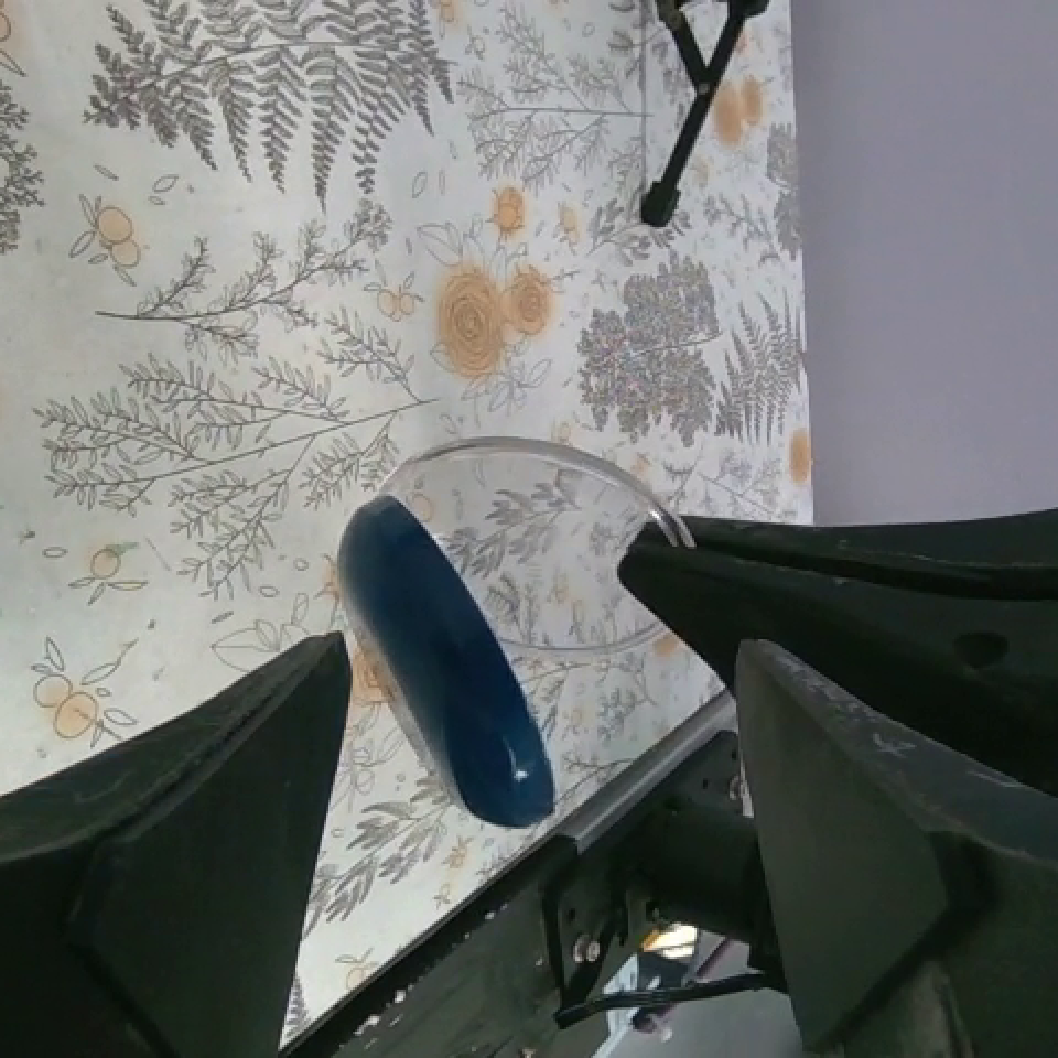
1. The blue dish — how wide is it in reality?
2.0cm
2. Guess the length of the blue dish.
6.9cm
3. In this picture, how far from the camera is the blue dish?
17.5cm
